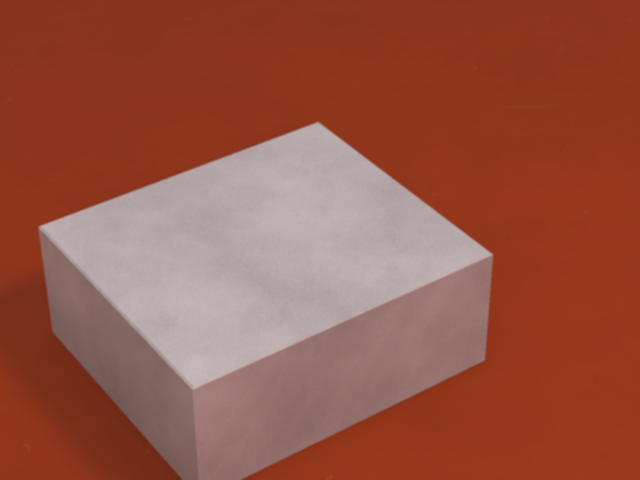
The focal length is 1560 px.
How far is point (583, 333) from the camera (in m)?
0.641
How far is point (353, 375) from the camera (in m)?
0.582
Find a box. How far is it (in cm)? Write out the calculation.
Location: (265, 301)
Endpoints: (88, 372), (463, 232)
Apparent size = √((463 - 88)² + (372 - 232)²) = 400 px
Real size ≈ 15.8 cm
Distance = focal length × real size / apparent size = 1560 × 15.8 / 400 = 61.6 cm
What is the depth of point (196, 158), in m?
0.748
